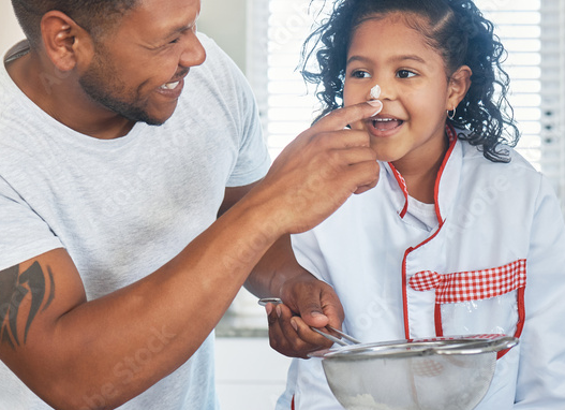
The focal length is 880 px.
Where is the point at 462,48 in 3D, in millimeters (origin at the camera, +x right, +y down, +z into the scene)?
(338, -293, 1638)

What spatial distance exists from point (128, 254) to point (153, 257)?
1.7 inches

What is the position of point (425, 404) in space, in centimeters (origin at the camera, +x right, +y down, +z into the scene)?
(16, 23, 98)

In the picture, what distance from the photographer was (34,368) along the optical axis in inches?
45.5

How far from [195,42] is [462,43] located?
592mm

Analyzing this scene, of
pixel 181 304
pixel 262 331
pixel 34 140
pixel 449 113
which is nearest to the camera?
pixel 181 304

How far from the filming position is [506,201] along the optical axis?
4.88ft

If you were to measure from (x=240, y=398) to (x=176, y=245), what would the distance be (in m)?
1.51

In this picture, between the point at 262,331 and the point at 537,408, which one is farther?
the point at 262,331

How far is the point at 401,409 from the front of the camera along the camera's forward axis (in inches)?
39.0

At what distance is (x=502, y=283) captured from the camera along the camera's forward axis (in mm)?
1437

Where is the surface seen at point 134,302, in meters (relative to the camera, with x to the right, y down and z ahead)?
(-0.18, 0.12, 1.11)

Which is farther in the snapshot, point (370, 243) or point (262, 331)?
point (262, 331)

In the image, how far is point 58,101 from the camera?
1373mm

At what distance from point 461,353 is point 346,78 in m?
0.70

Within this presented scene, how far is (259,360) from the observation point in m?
2.89

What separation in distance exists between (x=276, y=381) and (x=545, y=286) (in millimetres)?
1547

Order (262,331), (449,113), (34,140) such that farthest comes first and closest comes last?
1. (262,331)
2. (449,113)
3. (34,140)

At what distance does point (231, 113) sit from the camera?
1600 mm

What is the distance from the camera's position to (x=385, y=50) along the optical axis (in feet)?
4.93

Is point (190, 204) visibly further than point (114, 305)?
Yes

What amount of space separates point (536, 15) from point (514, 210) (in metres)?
2.12

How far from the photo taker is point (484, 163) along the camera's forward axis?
1551 millimetres
